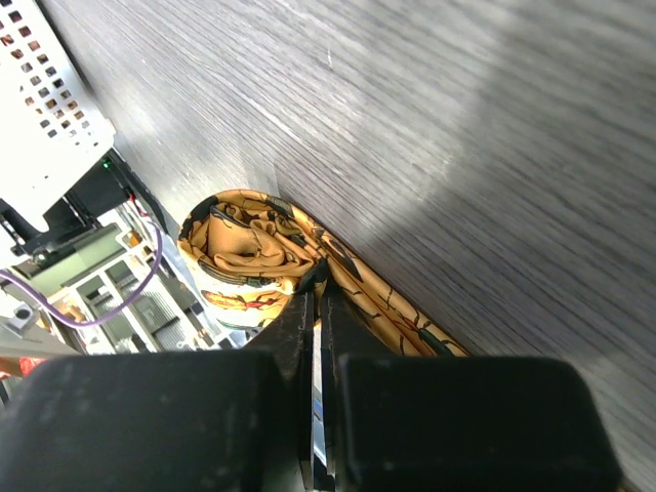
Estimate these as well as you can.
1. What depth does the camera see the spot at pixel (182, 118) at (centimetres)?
18.4 centimeters
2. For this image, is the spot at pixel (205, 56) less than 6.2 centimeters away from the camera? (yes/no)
no
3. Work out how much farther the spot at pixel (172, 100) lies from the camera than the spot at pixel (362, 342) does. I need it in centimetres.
9.2 centimeters
